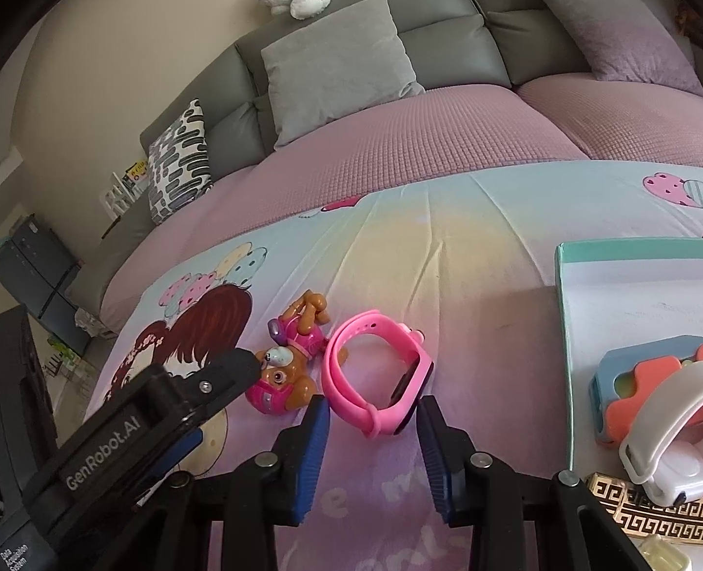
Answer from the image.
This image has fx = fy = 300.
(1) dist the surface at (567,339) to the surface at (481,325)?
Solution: 56 mm
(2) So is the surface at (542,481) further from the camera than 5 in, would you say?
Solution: No
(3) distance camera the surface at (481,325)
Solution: 148 mm
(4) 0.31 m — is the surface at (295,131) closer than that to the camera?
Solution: No
